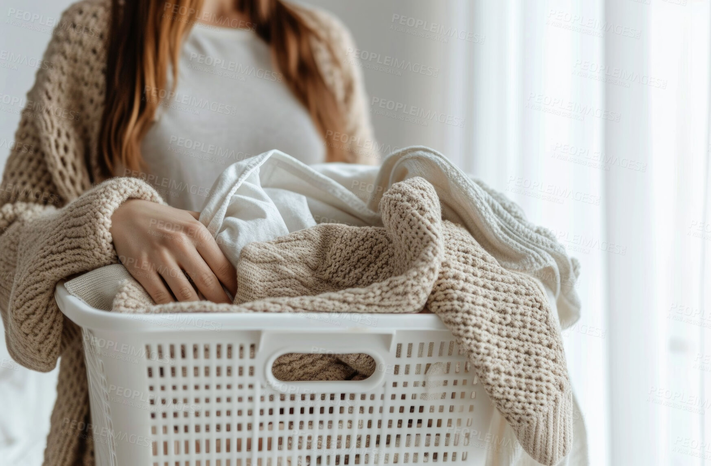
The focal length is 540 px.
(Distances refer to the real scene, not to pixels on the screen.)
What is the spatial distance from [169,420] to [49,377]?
2.77ft

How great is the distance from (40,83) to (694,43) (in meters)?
0.90

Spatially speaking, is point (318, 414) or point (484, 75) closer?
point (318, 414)

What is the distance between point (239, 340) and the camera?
0.43 m

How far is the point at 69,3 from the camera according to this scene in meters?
1.19

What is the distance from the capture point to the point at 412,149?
572 mm

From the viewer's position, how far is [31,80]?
1127 mm

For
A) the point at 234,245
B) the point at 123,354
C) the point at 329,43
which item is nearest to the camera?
the point at 123,354

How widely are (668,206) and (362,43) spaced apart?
41.5 inches

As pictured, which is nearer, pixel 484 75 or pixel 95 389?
pixel 95 389

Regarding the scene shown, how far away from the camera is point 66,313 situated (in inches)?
17.9

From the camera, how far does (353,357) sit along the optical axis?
476 mm

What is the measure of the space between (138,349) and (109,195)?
0.17m

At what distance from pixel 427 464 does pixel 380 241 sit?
0.71 feet

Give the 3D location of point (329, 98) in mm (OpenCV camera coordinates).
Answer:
(-49, -258, 1034)

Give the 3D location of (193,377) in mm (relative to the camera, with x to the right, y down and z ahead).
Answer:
(-133, 119, 442)

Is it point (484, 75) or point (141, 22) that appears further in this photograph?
point (484, 75)

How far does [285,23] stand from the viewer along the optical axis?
40.2 inches

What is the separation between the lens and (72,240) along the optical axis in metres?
0.50

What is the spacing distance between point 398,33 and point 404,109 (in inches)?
8.2

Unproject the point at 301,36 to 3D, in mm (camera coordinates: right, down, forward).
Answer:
(-103, -377, 1034)

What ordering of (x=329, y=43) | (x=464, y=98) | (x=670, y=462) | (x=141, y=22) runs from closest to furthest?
(x=670, y=462) → (x=141, y=22) → (x=329, y=43) → (x=464, y=98)

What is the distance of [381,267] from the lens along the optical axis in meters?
0.50
